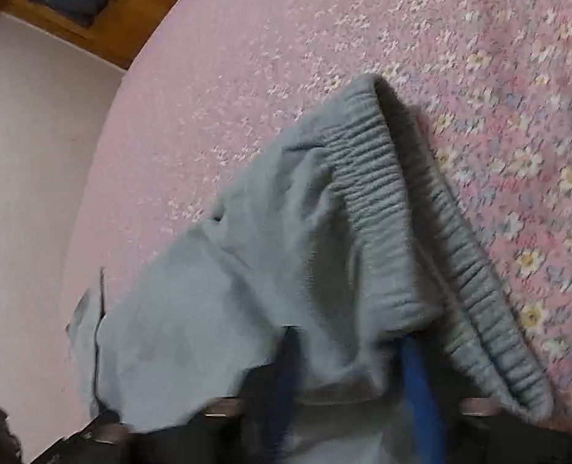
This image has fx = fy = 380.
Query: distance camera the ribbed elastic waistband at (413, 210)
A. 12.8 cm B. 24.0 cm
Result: A. 12.8 cm
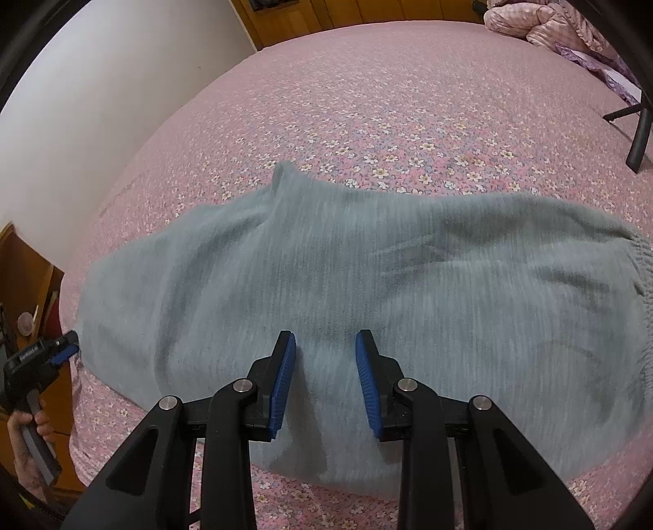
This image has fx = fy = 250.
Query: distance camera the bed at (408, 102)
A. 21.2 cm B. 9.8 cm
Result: A. 21.2 cm
